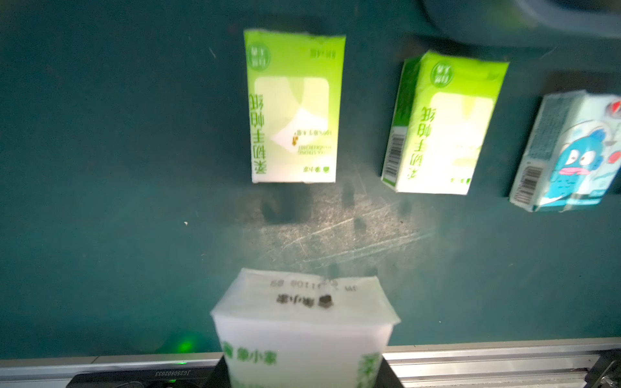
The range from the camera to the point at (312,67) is 114mm.
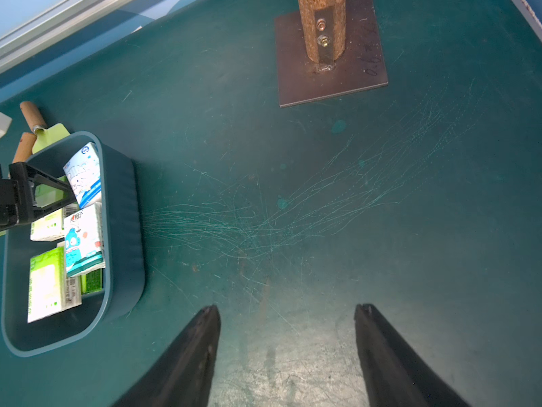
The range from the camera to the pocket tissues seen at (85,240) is 300mm.
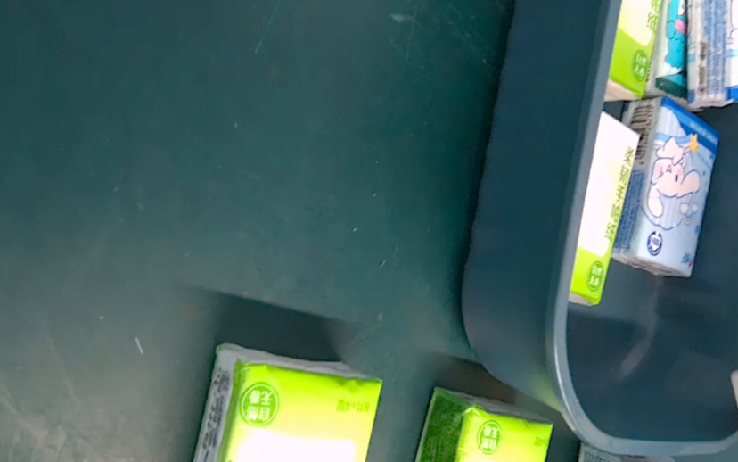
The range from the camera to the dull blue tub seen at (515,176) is 216mm.
